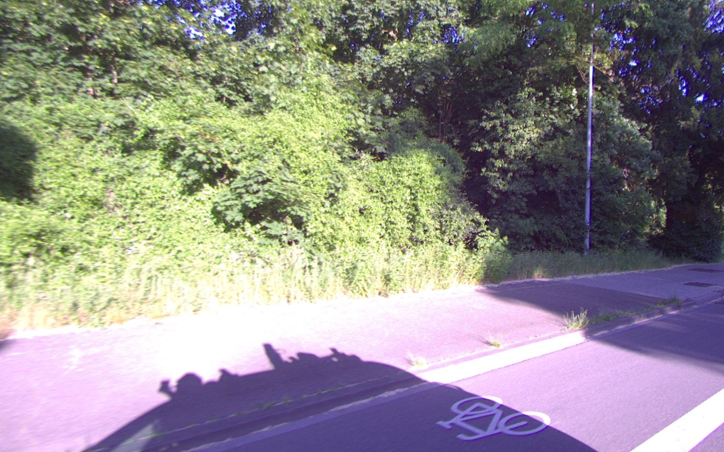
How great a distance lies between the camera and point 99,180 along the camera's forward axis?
9817 millimetres

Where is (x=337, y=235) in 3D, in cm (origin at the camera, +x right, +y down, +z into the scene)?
(-53, 20, 991)

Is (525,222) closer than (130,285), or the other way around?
(130,285)

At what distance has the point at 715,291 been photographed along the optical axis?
10.9 m

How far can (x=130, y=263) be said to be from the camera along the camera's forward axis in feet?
25.2

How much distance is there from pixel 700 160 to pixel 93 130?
22321 millimetres

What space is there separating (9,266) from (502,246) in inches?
416

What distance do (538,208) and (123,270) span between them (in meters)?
13.1

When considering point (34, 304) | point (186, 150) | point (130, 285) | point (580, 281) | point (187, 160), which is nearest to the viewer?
point (34, 304)

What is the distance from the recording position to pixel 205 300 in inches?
263

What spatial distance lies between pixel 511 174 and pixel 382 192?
4.69 metres

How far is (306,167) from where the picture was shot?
29.9 ft

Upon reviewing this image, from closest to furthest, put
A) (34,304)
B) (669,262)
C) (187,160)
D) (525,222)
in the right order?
(34,304) → (187,160) → (525,222) → (669,262)

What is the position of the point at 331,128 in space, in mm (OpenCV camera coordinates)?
(-636, -1967, 9700)

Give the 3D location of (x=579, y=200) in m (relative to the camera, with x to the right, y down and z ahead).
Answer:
(6.99, -0.78, 14.62)

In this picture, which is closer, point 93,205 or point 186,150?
point 186,150

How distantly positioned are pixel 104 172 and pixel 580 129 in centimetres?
1455

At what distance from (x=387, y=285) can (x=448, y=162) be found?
527cm

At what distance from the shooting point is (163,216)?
988 centimetres

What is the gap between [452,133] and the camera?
16430 millimetres

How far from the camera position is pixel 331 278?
8173mm

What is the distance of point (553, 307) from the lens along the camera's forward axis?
8.11m

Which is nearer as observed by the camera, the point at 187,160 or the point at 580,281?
the point at 187,160
